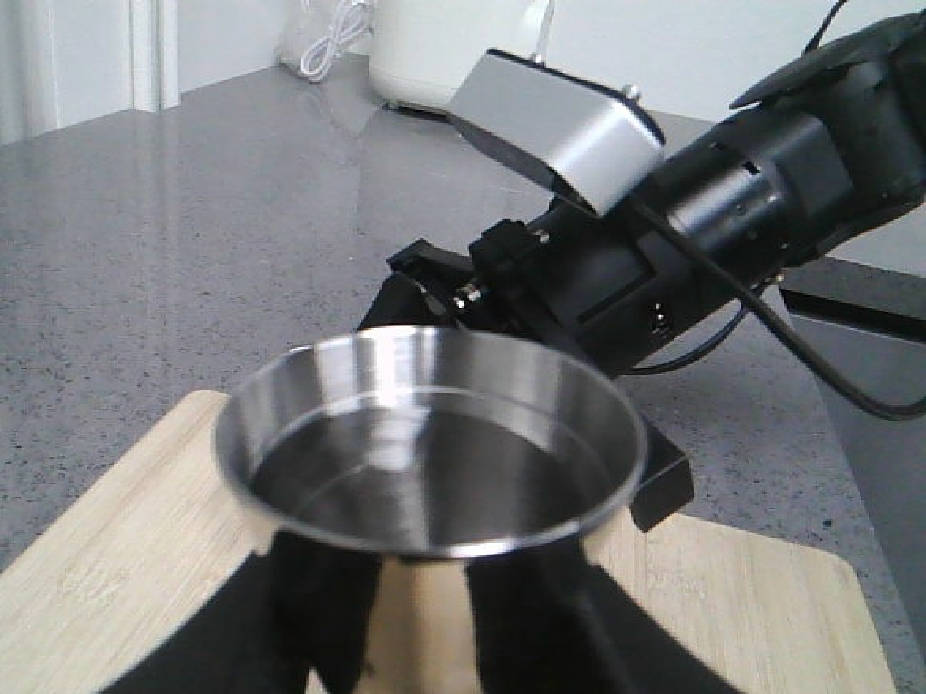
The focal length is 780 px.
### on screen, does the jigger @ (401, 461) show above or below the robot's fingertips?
Above.

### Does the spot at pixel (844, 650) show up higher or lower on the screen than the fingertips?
Lower.

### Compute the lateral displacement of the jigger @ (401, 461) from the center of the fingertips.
Left 0.1 inches.

